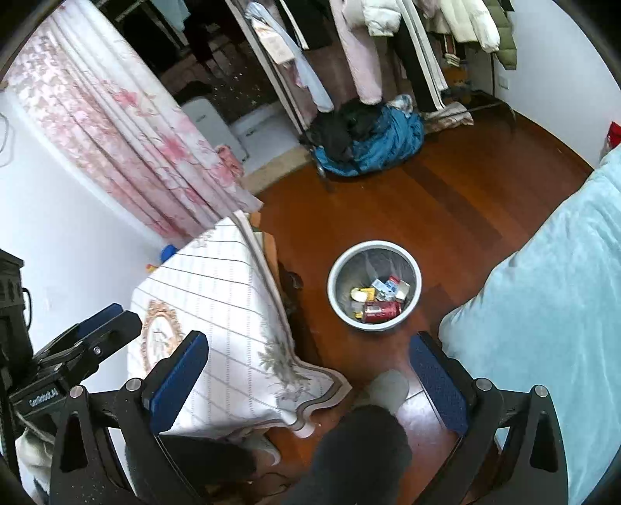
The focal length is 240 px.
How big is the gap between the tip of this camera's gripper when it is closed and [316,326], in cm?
80.0

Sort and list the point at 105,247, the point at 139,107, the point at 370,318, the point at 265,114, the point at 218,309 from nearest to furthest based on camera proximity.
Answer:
1. the point at 218,309
2. the point at 370,318
3. the point at 139,107
4. the point at 105,247
5. the point at 265,114

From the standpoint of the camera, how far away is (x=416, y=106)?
3.202 ft

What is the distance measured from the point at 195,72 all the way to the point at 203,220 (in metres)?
1.941

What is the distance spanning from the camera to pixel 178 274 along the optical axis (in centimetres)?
68.3

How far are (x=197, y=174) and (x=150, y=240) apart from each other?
0.677 m

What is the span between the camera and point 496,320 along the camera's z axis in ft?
0.780

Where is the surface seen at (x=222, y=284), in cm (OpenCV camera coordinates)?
(-21.8, 5.3, 57.8)

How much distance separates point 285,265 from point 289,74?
36.89 inches

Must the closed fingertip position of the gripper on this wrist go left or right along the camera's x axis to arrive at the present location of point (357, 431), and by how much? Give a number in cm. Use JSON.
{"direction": "right", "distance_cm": 6.8}

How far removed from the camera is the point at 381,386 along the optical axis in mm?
638

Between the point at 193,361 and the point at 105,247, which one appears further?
the point at 105,247

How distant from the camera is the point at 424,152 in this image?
112.2 cm

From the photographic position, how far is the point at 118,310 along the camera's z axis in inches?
7.14

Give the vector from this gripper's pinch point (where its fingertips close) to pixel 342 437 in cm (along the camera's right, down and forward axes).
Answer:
(4.7, 21.1, 14.3)

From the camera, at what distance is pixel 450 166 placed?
1.005 metres

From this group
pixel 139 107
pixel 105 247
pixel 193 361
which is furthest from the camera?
pixel 105 247

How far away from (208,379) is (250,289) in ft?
0.762

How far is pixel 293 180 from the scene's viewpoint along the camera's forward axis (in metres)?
1.426

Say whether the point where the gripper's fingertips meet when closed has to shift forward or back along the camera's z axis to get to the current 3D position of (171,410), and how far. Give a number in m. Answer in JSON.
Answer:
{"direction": "back", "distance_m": 0.061}

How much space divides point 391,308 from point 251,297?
1.299 ft

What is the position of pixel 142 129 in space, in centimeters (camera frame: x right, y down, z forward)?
(-79.9, -64.0, 80.9)

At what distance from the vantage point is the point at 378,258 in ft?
2.282

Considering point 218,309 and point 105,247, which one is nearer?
point 218,309

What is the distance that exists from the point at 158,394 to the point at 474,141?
1584mm

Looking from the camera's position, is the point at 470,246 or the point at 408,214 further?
the point at 408,214

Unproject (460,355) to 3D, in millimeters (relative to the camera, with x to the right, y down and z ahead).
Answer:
(214, 130, 271)
